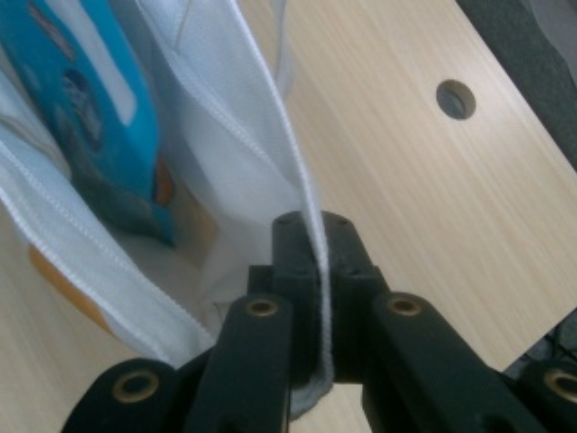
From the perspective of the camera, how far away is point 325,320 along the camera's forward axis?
0.082 m

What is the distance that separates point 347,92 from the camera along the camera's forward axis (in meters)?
0.386

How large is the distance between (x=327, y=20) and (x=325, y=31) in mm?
13

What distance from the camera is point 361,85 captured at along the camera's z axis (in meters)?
0.392

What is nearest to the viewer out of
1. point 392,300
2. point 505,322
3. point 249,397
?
point 249,397

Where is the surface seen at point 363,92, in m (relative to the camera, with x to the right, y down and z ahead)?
(0.074, -0.122, 0.390)

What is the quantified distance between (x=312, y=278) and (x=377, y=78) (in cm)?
36.2

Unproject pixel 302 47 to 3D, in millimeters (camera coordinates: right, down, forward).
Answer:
(13, -165, 384)

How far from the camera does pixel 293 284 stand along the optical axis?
0.260 ft

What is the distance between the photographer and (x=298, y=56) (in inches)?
15.02

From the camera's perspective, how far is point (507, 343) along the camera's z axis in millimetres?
372

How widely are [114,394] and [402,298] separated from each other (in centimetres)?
5.1

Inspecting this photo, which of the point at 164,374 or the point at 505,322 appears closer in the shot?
the point at 164,374

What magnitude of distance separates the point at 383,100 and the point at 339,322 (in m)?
0.352

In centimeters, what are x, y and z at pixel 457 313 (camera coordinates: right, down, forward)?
(15.4, 8.9, 36.5)

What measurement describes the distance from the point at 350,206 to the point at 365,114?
0.095 m

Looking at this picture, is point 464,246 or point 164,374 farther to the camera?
point 464,246

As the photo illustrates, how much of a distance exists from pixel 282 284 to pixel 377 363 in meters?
0.023

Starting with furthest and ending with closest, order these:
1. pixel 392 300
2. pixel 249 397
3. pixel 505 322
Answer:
pixel 505 322 > pixel 392 300 > pixel 249 397

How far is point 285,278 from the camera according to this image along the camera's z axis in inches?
3.11

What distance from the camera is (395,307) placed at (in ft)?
0.240

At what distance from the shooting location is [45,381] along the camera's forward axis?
28.0 cm
